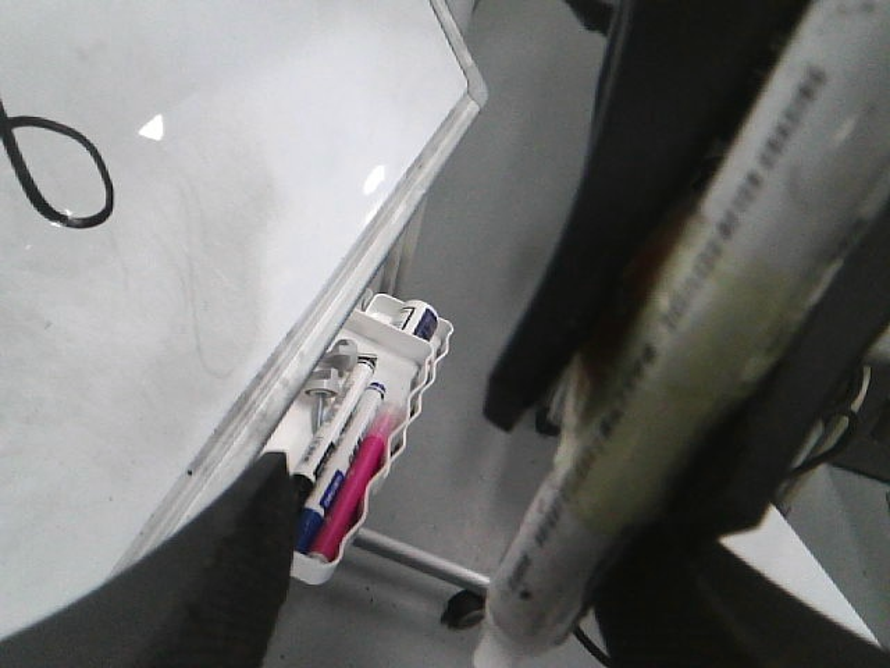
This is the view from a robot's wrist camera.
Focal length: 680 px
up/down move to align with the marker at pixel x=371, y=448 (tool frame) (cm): 18.9 down
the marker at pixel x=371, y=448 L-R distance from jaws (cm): 4.7 left
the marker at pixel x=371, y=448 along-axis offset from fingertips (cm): 31.6
